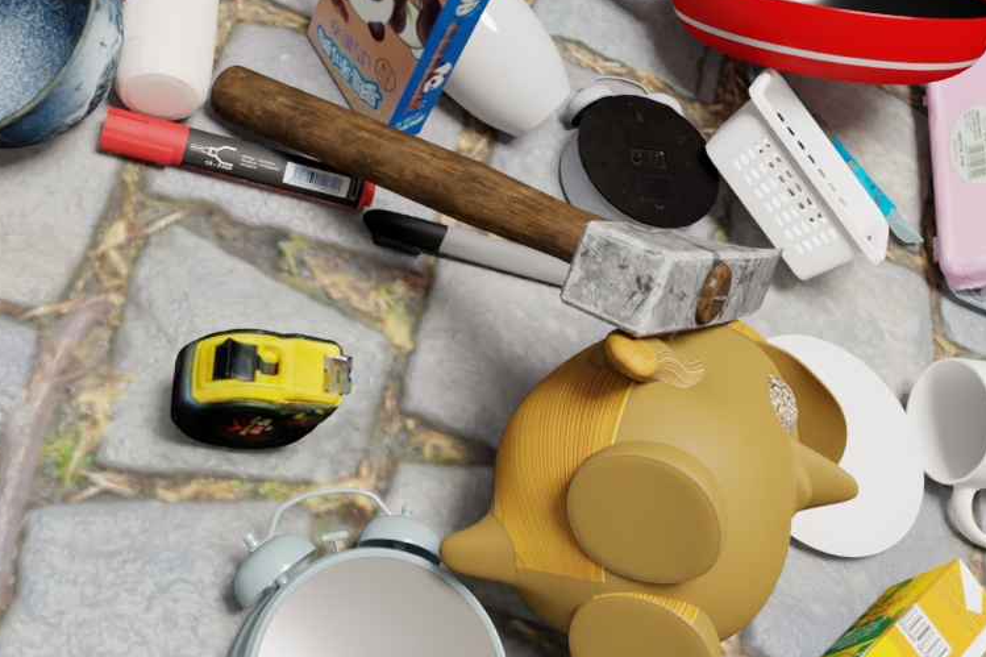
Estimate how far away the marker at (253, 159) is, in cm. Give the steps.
Opposite edges: (101, 127), (374, 193)
Actual size parallel to the image plane ≈ 15.0 cm
Size in the image = √((374 - 101)² + (193 - 127)²) = 281 px
Focal length ≈ 1210 px
Depth = focal length × actual size / size in the image = 1210 × 15.0 / 281 = 64.6 cm
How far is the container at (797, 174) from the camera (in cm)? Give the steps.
Opposite edges: (750, 85), (881, 262)
Actual size parallel to the image plane ≈ 13.6 cm
Size in the image = √((881 - 750)² + (262 - 85)²) = 220 px
Depth = focal length × actual size / size in the image = 1210 × 13.6 / 220 = 74.8 cm
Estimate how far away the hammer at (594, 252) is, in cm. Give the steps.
Opposite edges: (212, 108), (764, 299)
Actual size parallel to the image plane ≈ 30.5 cm
Size in the image = √((764 - 212)² + (299 - 108)²) = 584 px
Depth = focal length × actual size / size in the image = 1210 × 30.5 / 584 = 63.2 cm
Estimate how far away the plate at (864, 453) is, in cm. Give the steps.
Opposite edges: (826, 341), (852, 559)
Actual size parallel to the image plane ≈ 12.8 cm
Size in the image = √((852 - 826)² + (559 - 341)²) = 220 px
Depth = focal length × actual size / size in the image = 1210 × 12.8 / 220 = 70.4 cm
